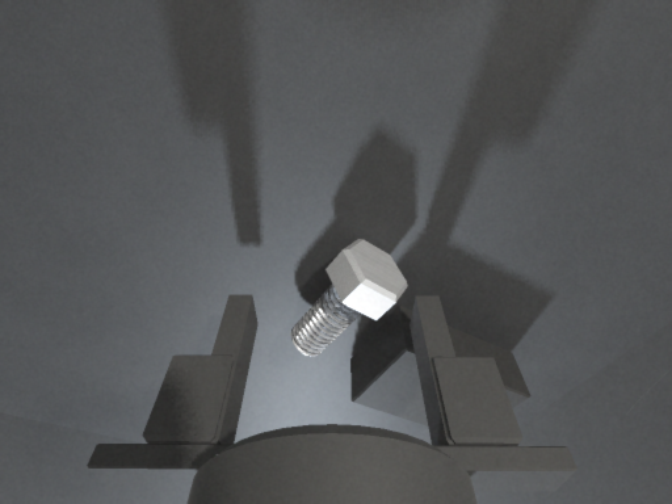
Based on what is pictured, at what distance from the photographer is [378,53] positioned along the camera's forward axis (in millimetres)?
104

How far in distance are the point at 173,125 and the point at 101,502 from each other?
0.332 m

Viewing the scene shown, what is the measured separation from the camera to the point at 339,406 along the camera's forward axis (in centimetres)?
21.0

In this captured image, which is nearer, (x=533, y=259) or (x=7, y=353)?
(x=533, y=259)

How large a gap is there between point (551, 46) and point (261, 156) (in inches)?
3.46

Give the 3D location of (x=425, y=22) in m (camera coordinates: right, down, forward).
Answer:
(0.023, -0.060, 0.100)

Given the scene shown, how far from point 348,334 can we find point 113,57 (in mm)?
132

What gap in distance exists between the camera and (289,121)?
0.116m

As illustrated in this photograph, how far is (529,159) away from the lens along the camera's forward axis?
0.122m

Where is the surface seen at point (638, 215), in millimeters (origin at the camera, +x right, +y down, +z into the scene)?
(106, -13, 133)

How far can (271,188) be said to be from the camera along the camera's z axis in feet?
0.426

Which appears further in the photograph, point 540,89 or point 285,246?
point 285,246

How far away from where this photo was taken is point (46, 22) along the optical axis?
102mm

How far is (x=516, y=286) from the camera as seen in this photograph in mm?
154

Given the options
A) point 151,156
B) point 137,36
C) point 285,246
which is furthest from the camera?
point 285,246

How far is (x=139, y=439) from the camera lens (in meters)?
0.237

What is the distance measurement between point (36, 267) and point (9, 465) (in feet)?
0.699
